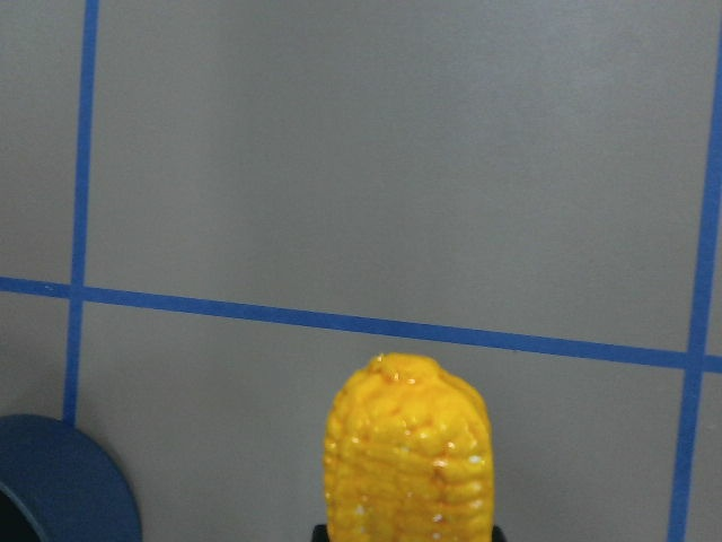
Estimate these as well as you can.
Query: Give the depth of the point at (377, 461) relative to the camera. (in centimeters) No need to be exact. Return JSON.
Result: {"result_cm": 15}
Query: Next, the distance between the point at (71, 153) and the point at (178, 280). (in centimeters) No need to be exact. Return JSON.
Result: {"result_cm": 11}
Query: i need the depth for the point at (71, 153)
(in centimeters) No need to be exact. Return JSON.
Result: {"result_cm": 35}
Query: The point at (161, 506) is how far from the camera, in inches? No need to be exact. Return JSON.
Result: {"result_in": 14}
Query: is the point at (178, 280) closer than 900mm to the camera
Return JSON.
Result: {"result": true}
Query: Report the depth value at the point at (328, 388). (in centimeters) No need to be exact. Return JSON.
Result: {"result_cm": 34}
